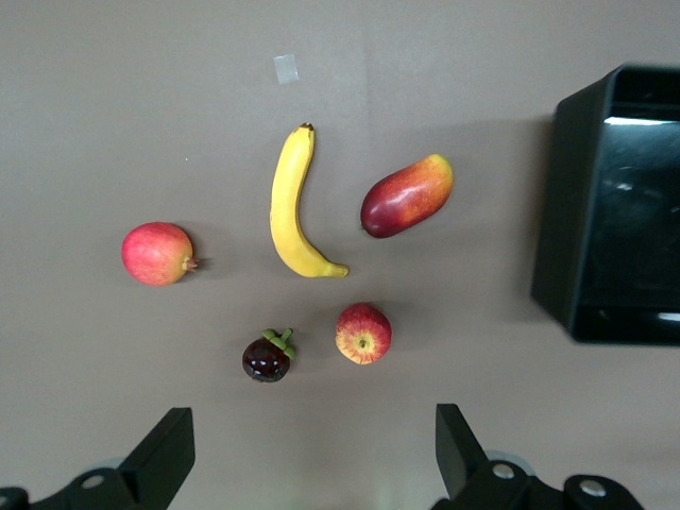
Q1. Please verify whether the lens is less than 0.2 m from the spot at <384, 24>.
A1. no

Q2. Please verify whether the lens is less than 1.1 m from the spot at <526, 308>.
A2. yes

Q3. Please verify whether the lens is less than 0.3 m from the spot at <116, 120>.
A3. no

Q4. Please verify whether the lens is less than 1 m from the spot at <340, 151>.
A4. yes

Q5. Please verify whether the lens is less than 0.27 m from the spot at <374, 309>.
A5. no

Q6. Please verify whether the lens is less than 1 m from the spot at <157, 345>.
A6. yes

